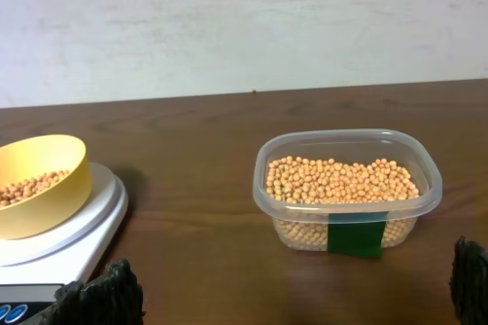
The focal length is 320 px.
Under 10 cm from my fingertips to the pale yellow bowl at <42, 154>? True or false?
false
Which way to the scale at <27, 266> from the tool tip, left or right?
left
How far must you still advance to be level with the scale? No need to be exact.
14 cm
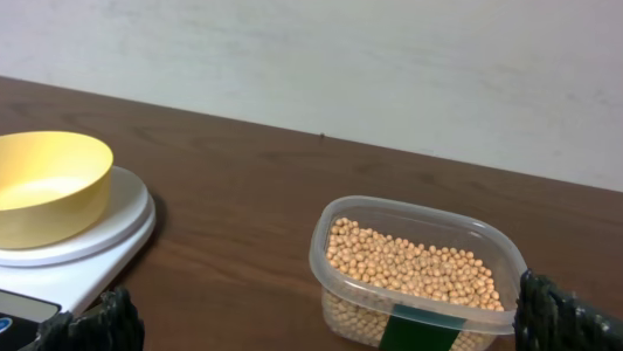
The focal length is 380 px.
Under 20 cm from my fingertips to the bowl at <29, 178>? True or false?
false
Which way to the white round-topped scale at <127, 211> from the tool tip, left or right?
left
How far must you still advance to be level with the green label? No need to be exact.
12 cm
